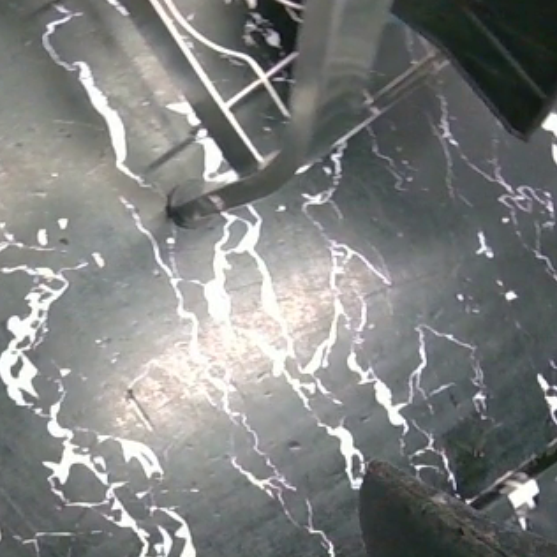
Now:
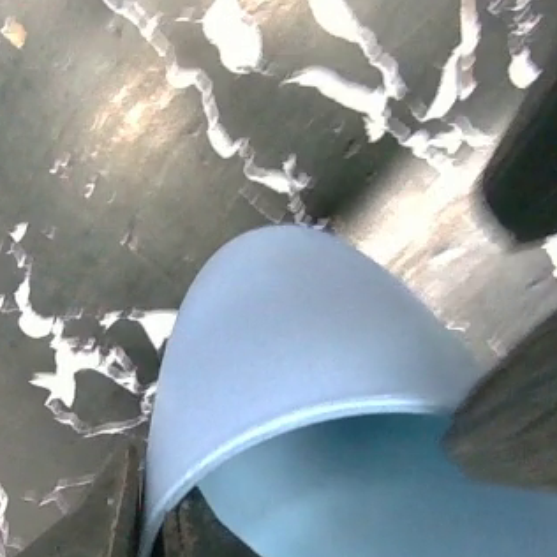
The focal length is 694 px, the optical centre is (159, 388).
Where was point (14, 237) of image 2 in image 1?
[62, 373]
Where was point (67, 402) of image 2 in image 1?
[62, 481]
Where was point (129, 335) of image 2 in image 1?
[111, 449]
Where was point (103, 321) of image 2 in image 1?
[99, 436]
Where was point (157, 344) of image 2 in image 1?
[127, 459]
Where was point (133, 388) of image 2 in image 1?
[104, 481]
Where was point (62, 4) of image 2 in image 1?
[132, 252]
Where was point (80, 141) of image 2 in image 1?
[118, 329]
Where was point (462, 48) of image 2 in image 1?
[329, 341]
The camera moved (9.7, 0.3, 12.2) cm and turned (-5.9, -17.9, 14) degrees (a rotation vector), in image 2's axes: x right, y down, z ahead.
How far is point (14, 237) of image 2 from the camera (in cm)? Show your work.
Match in image 1: (62, 373)
Lens distortion: small
With the camera's turn undone = (62, 373) rotated by (5.9, 17.9, -14) degrees = (269, 298)
Parallax in x = 269 - 14 = 255 px
Pixels from centre = 269 - 159 = 110 px
Depth = (focal length · move right - pixels from centre · move ahead) / parallax = (694 · 9.7 - 110 · 12.2) / 255 = (6731.8 - 1342) / 255 = 5389.8 / 255 = 21.1 cm
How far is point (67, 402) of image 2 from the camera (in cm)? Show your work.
Match in image 1: (62, 481)
Lens distortion: small
With the camera's turn undone = (62, 481) rotated by (5.9, 17.9, -14) degrees = (295, 404)
Parallax in x = 295 - 67 = 228 px
Pixels from centre = 295 - 159 = 136 px
Depth = (focal length · move right - pixels from centre · move ahead) / parallax = (694 · 9.7 - 136 · 12.2) / 228 = (6731.8 - 1659.2) / 228 = 5072.6 / 228 = 22.2 cm
